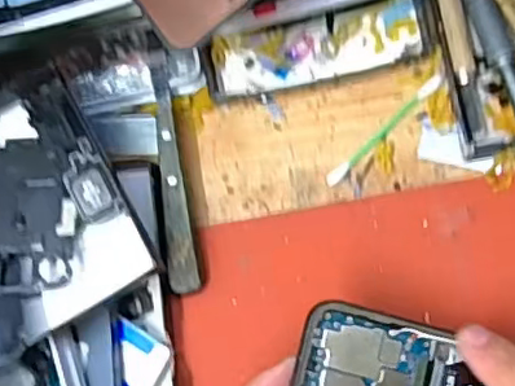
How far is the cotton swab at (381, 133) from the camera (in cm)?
34.4
